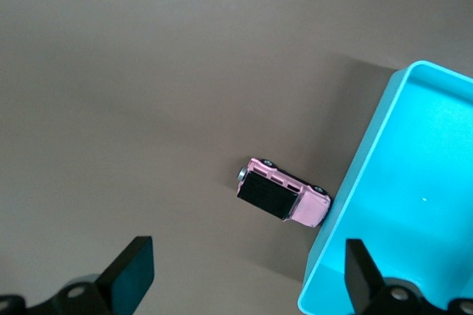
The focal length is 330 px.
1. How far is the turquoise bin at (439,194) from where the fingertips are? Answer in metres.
0.371
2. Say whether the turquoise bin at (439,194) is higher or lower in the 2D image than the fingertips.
higher
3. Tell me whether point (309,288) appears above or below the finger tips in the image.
below
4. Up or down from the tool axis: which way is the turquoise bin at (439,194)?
down
